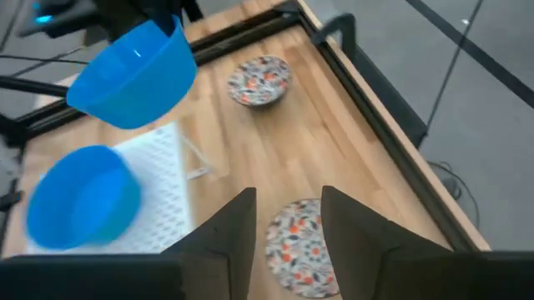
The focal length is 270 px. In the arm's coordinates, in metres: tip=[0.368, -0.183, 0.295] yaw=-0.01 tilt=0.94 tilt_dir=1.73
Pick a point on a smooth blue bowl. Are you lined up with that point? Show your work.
Smooth blue bowl: at (84, 205)
Spot straight below the gripper: (325, 282)
Offset right in the image ~ -0.275 m
Offset up in the image ~ 0.077 m
Image right, in the arm's axes = (cos(yaw), sin(yaw)) = (cos(-0.01), sin(-0.01)) = (1.000, -0.010)
Image up, in the arm's axes = (-sin(yaw), cos(yaw)) = (0.010, 1.000)
Move = offset right * image right + offset up * image up = -0.275 * (1.000, -0.010) + 0.077 * (0.010, 1.000) = (-0.274, 0.080) m
Goal = tip + move = (0.368, -0.183) + (-0.274, 0.080) = (0.094, -0.103) m
Distance to move = sqrt((-0.274)**2 + 0.080**2) = 0.285 m
Lined up (within 0.02 m)? 0.285 >= 0.02, so no
